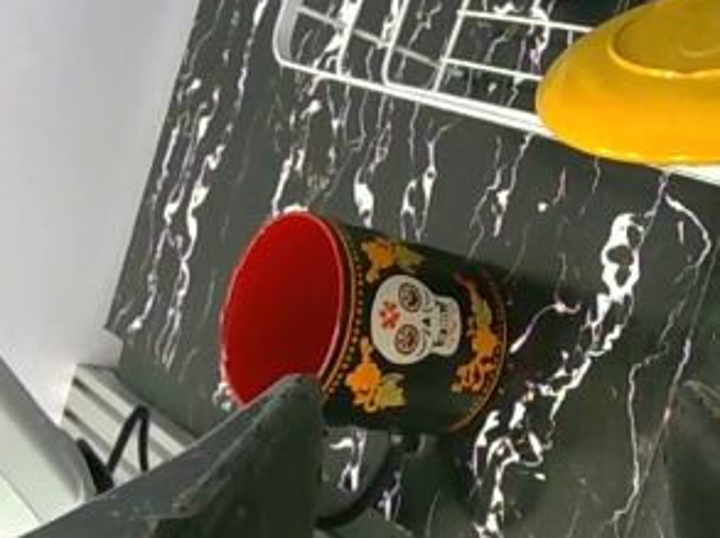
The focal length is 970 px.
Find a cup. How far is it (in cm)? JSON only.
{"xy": [396, 325], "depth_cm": 45.9}
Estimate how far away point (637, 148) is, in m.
0.32
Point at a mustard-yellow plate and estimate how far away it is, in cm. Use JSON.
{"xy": [713, 74], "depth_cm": 32.4}
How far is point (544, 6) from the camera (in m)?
0.55
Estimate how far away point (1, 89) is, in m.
0.78
